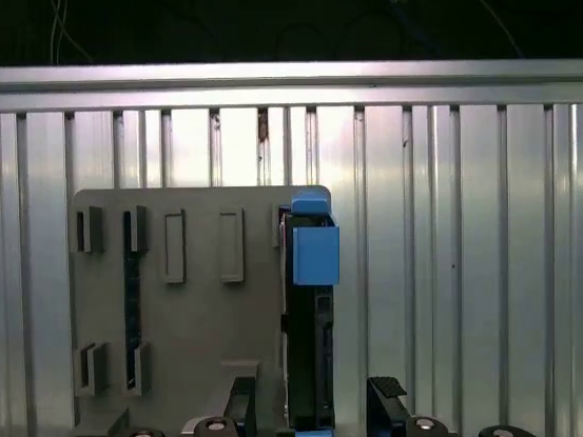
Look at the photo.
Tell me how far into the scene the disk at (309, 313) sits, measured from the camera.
Around 19.0 cm

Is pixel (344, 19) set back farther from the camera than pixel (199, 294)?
Yep

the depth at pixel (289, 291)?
Around 19.0 cm

